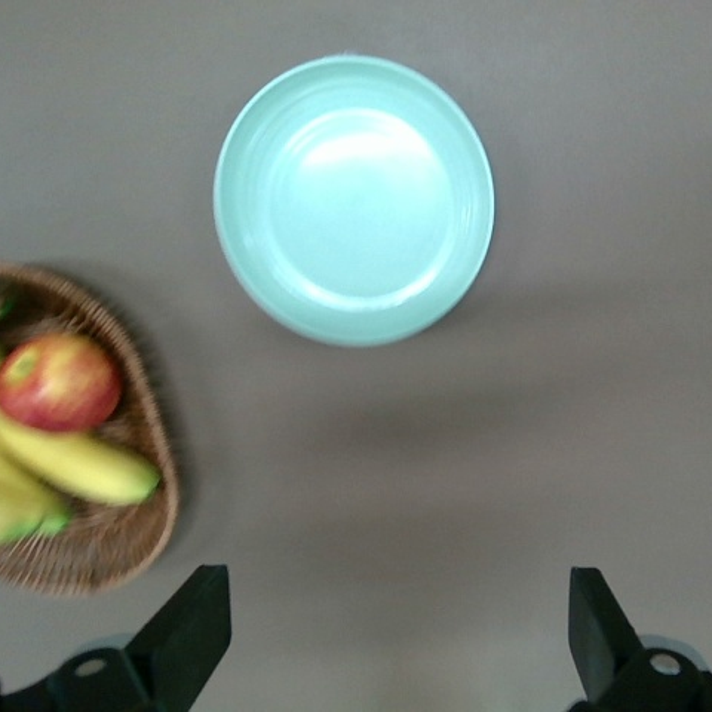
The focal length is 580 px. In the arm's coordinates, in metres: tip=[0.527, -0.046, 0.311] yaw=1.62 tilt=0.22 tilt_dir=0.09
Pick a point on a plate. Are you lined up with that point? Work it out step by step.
Plate: at (353, 196)
Going straight down, the gripper lands at: (419, 328)
Error right in the picture ≈ -0.046 m
Error up in the picture ≈ 0.097 m
Picture right, in the arm's axes = (cos(yaw), sin(yaw)) = (cos(1.62), sin(1.62)) = (-0.049, 0.999)
Picture up, in the arm's axes = (-sin(yaw), cos(yaw)) = (-0.999, -0.049)
Move = error right × picture right + error up × picture up = -0.046 × (-0.049, 0.999) + 0.097 × (-0.999, -0.049) = (-0.095, -0.051) m
Target = tip + move = (0.527, -0.046) + (-0.095, -0.051) = (0.432, -0.097) m
Length of the move = √((-0.095)² + (-0.051)²) = 0.108 m
Lined up (within 0.02 m)? 0.108 ≥ 0.02, so no
